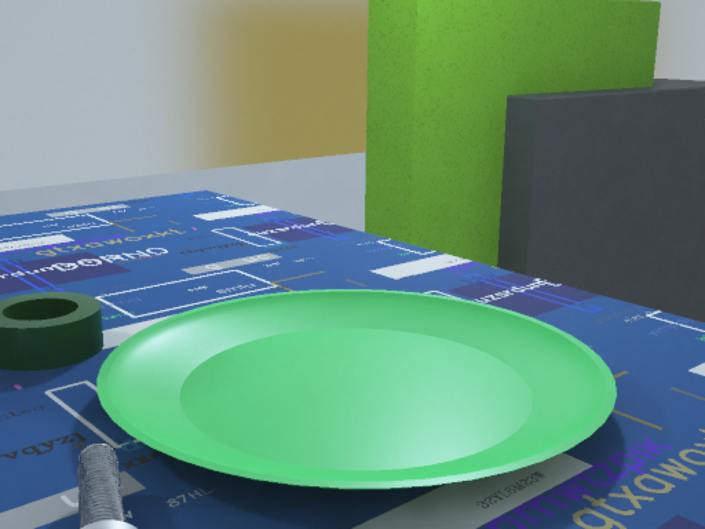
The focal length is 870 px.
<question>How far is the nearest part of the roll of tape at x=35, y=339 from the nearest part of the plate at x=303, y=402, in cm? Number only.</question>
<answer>2.3</answer>
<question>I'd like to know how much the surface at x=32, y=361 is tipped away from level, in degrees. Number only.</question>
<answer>90</answer>
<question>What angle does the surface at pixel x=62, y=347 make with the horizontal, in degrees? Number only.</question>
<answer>90</answer>
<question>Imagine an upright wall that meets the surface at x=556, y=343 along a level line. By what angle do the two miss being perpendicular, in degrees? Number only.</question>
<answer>27</answer>
